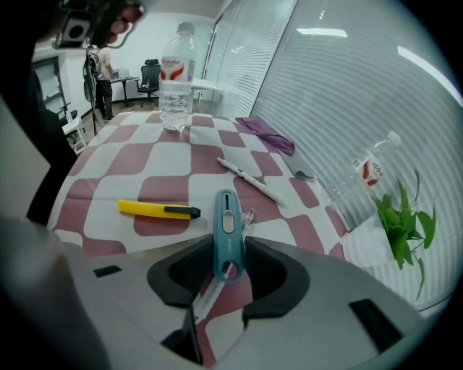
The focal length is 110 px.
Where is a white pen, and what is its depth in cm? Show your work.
Pixel: (249, 180)
Opposite edges: (218, 157), (285, 203)
Size in the image = √((285 - 218)² + (203 - 157)²) = 81 px
Physical size ≈ 14.3 cm
Distance = focal length · physical size / size in the image = 110 · 14.3 / 81 = 19.4 cm
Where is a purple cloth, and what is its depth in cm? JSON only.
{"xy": [268, 134], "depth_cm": 31.9}
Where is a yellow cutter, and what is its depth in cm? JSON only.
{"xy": [155, 210], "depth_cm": 10.4}
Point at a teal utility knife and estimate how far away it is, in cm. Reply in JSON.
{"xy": [228, 217], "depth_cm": 12.0}
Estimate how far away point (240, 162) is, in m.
0.218
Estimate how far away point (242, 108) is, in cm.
67.5
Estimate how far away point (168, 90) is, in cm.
15.6
